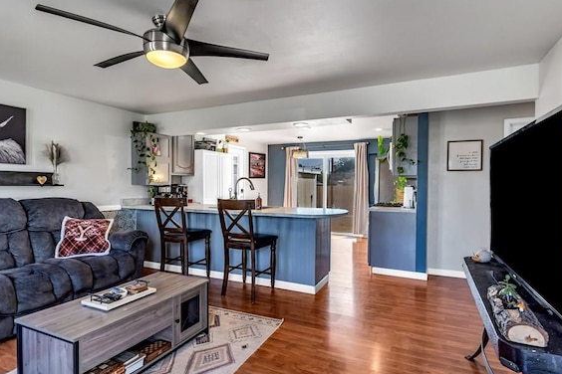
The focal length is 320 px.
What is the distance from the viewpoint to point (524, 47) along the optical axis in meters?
2.53

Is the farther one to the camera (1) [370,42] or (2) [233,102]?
(2) [233,102]

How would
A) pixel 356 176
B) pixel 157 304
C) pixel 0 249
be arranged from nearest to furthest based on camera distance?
1. pixel 157 304
2. pixel 0 249
3. pixel 356 176

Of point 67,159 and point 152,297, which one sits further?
point 67,159

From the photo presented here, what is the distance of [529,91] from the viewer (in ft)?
9.51

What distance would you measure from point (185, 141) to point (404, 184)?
11.6ft

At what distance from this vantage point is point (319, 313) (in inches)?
119

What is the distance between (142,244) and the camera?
3.73m

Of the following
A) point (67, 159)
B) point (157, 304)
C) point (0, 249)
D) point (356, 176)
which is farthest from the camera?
point (356, 176)

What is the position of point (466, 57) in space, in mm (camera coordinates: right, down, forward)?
(1591, -1113, 2732)

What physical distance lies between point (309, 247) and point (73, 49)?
289 centimetres

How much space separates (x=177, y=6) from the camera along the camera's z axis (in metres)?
1.62

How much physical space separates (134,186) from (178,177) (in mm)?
997

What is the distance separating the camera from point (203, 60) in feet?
9.40

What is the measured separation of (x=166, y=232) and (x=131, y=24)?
2419mm

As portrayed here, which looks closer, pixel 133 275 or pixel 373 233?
pixel 133 275

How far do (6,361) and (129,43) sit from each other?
96.7 inches

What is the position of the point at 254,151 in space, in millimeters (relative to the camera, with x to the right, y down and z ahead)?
(-671, -901, 8182)

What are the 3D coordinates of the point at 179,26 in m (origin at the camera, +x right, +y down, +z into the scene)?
(-0.55, -0.88, 1.77)

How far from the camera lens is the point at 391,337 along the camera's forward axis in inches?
100

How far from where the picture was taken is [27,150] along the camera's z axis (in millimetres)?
3662

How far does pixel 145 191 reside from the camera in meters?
5.04

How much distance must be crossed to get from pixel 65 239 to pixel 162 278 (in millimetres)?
1525
